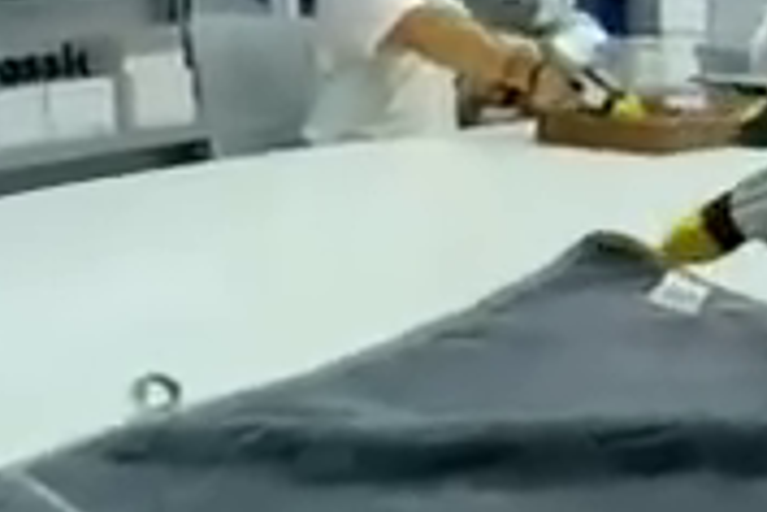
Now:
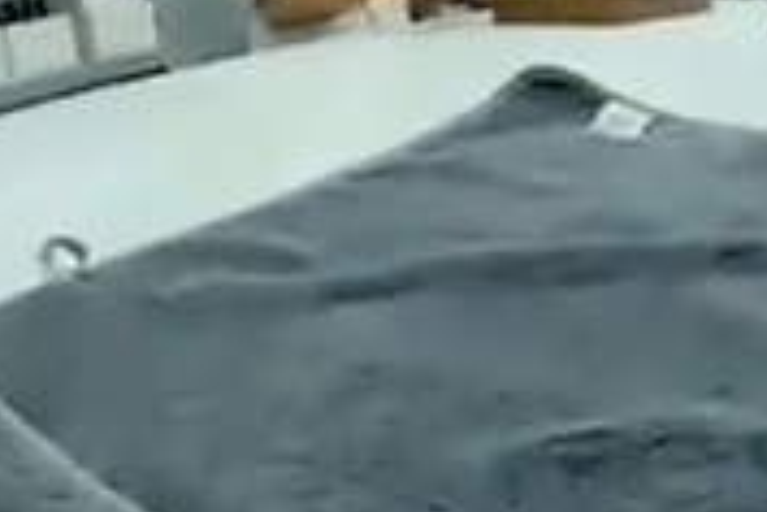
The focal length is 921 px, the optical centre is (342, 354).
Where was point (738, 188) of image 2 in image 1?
out of view
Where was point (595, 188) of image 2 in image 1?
[661, 366]
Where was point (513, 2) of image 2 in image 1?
[559, 117]
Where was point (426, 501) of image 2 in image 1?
out of view
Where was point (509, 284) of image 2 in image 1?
[594, 466]
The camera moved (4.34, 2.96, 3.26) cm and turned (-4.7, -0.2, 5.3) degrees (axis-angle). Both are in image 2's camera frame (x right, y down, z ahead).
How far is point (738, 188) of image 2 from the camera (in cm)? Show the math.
In image 1: out of view, so can't triangulate
Estimated depth ≈ 38.7 cm
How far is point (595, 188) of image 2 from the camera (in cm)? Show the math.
In image 1: (661, 366)
Lens distortion: too large to triangulate
Estimated depth ≈ 40.9 cm
